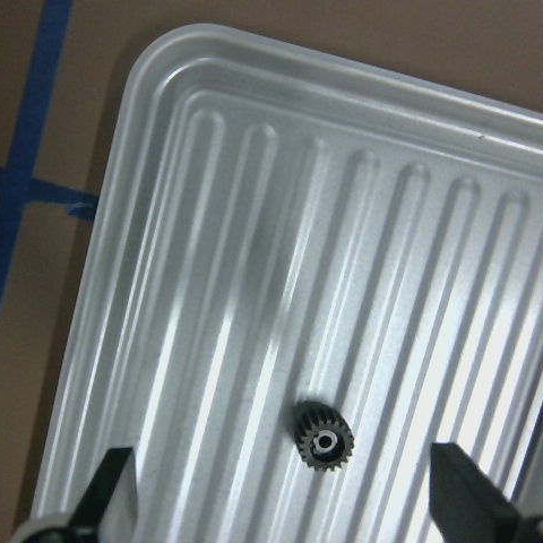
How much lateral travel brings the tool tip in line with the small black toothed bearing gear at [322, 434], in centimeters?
right 1.9 centimeters
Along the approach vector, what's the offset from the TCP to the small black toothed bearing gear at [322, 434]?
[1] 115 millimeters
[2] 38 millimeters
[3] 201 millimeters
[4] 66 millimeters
2
